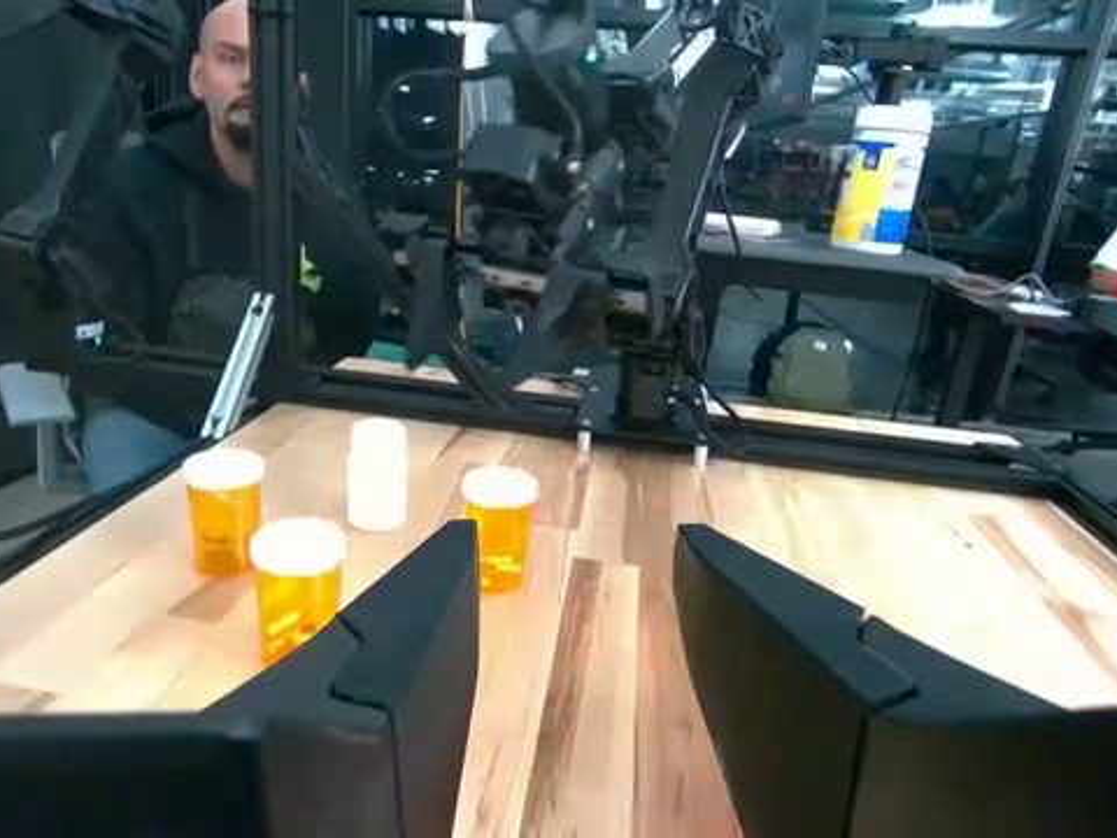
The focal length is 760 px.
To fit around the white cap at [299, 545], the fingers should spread 0.05 meters.
